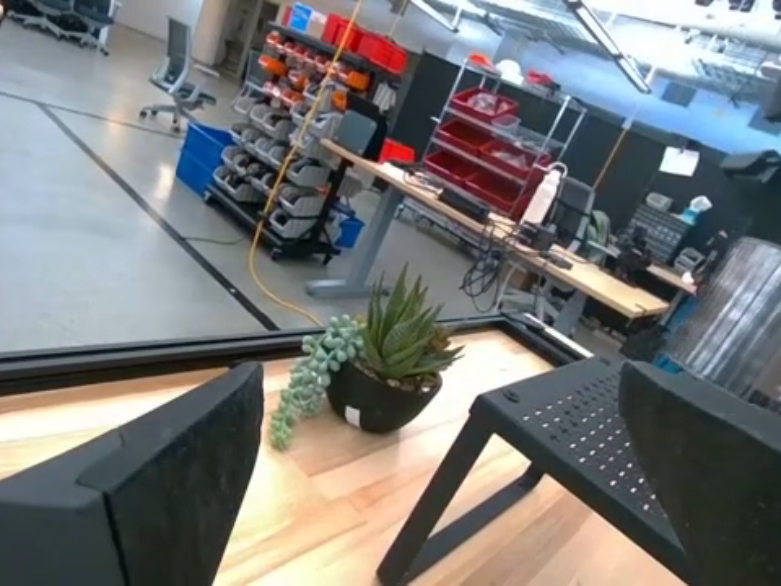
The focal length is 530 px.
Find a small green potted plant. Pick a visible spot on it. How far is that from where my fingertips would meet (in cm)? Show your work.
Where the fingertips would meet: pixel (450, 390), depth: about 11.0 cm
Small green potted plant: pixel (373, 363), depth: about 41.6 cm
Forward = object depth - fingertip depth = 41.6 - 11.0 = 30.6 cm
Right of the fingertips: about -3.2 cm
Down from the fingertips: about 3.3 cm
Total distance = sqrt(forward^2 + right^2 + down^2) = sqrt(30.6^2 + (-3.2)^2 + 3.3^2) = 30.9 cm
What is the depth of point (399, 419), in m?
0.441
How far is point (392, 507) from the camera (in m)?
0.377
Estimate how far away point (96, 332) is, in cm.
188.8
